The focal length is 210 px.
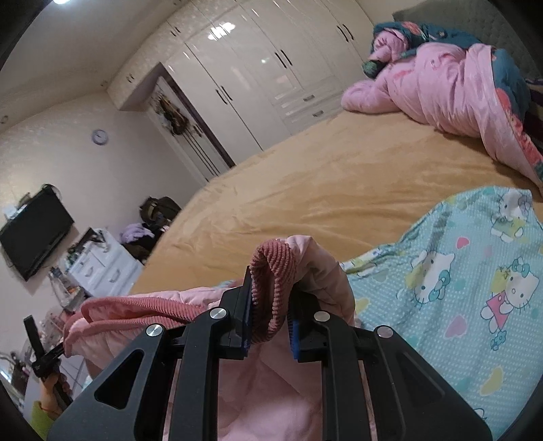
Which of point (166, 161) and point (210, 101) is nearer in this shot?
point (210, 101)

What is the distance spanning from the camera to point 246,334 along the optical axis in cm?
7.0

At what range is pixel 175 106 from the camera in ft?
7.696

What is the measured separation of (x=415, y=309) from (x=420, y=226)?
157mm

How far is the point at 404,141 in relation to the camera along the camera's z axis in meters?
0.553

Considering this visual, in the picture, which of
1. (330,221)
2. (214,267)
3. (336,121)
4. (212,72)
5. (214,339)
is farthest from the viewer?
(212,72)

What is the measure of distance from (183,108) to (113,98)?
1260 mm

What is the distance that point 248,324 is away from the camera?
0.251ft

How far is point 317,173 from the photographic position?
27.81 inches

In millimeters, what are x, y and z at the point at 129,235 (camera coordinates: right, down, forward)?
(-1316, 113, 1627)

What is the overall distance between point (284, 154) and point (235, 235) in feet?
2.197

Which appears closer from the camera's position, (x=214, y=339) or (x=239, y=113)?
(x=214, y=339)

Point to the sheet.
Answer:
[458, 288]

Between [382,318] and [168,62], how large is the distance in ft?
9.840

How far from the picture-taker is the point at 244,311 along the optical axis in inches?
3.12

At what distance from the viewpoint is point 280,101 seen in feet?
6.787

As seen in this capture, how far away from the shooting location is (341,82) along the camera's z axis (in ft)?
6.030

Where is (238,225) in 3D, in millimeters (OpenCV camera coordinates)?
(-110, 5, 721)
